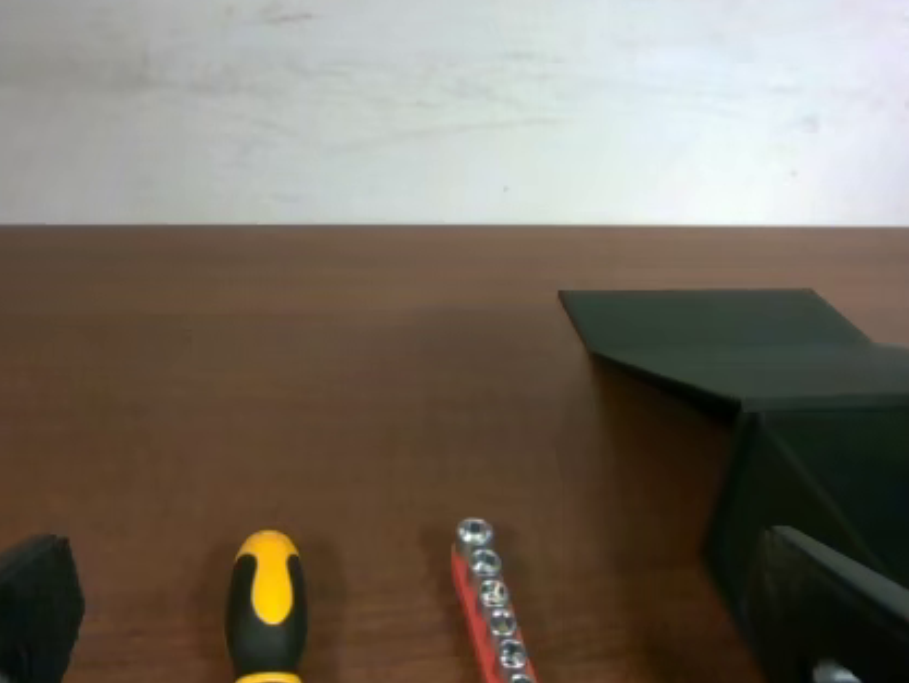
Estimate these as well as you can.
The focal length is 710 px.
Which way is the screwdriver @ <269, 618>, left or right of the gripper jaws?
Left
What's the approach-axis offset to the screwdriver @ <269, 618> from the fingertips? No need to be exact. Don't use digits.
Ten centimetres
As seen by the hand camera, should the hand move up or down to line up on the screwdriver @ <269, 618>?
Down
